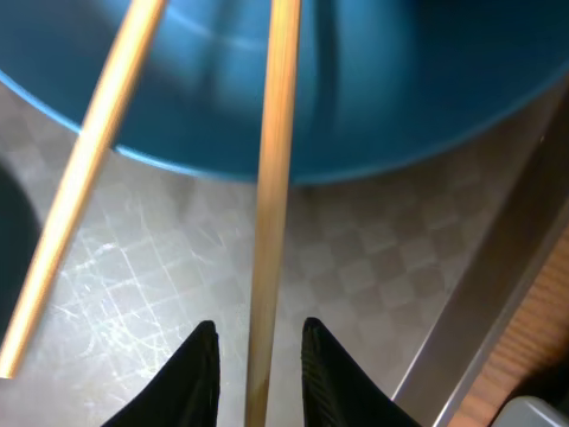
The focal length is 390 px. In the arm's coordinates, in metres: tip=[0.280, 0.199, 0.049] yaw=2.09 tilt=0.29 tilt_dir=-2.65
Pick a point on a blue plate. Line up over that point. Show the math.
Blue plate: at (419, 67)
Spot straight below the gripper: (250, 352)
Error right in the picture ≈ 0.051 m
Error up in the picture ≈ 0.076 m
Picture right, in the arm's axes = (cos(yaw), sin(yaw)) = (cos(2.09), sin(2.09)) = (-0.496, 0.868)
Picture up, in the arm's axes = (-sin(yaw), cos(yaw)) = (-0.868, -0.496)
Move = error right × picture right + error up × picture up = 0.051 × (-0.496, 0.868) + 0.076 × (-0.868, -0.496) = (-0.091, 0.007) m
New position = tip + move = (0.280, 0.199) + (-0.091, 0.007) = (0.189, 0.206) m
Length of the move = √((-0.091)² + 0.007²) = 0.091 m
Lined up before the move (within 0.02 m)? 0.091 ≥ 0.02, so no
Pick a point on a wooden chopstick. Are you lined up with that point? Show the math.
Wooden chopstick: at (129, 49)
Spot straight below the gripper: (250, 352)
Error right in the picture ≈ -0.028 m
Error up in the picture ≈ 0.072 m
Picture right, in the arm's axes = (cos(yaw), sin(yaw)) = (cos(2.09), sin(2.09)) = (-0.496, 0.868)
Picture up, in the arm's axes = (-sin(yaw), cos(yaw)) = (-0.868, -0.496)
Move = error right × picture right + error up × picture up = -0.028 × (-0.496, 0.868) + 0.072 × (-0.868, -0.496) = (-0.049, -0.060) m
New position = tip + move = (0.280, 0.199) + (-0.049, -0.060) = (0.231, 0.139) m
Length of the move = √((-0.049)² + (-0.060)²) = 0.077 m
Lined up (within 0.02 m)? 0.077 ≥ 0.02, so no
